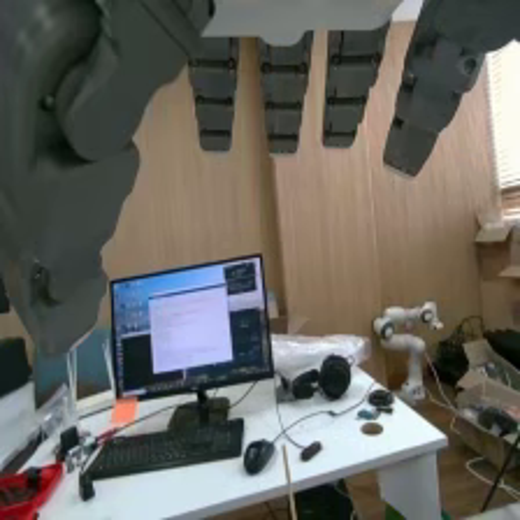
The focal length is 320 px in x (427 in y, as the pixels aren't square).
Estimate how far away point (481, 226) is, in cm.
293.4
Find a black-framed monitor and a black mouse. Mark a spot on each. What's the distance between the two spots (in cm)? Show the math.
Black-framed monitor: pixel (198, 328), depth ≈ 108.6 cm
Black mouse: pixel (256, 456), depth ≈ 79.3 cm
Gap across the image ≈ 28.1 cm
Depth gap = 108.6 − 79.3 = 29.3 cm
Total distance = √(gap across the image² + depth gap²) = √(28.1² + 29.3²) = 40.6 cm
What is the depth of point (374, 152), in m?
2.795
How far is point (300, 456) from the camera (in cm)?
81.2
